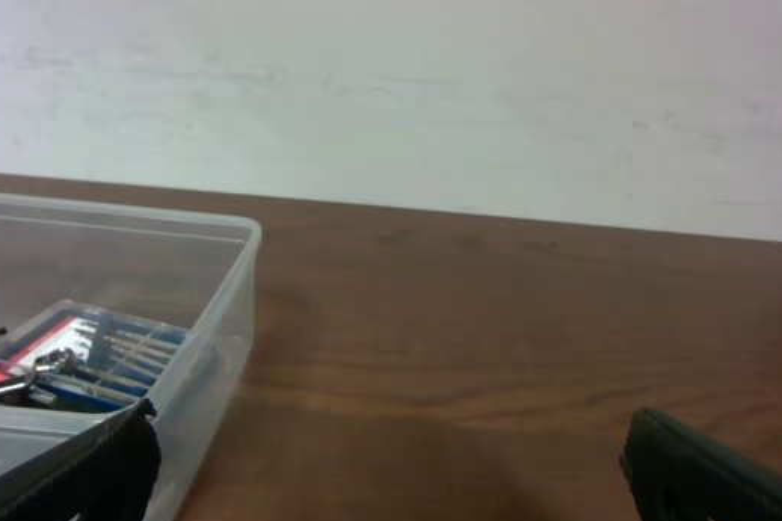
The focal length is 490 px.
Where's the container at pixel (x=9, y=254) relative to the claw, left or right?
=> left
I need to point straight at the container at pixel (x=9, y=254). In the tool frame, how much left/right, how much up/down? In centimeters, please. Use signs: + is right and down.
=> (-26.8, 6.1)
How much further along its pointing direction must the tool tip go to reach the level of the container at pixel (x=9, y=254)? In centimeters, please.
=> 24.2
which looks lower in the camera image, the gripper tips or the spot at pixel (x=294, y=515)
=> the spot at pixel (x=294, y=515)
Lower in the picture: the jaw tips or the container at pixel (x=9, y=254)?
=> the jaw tips
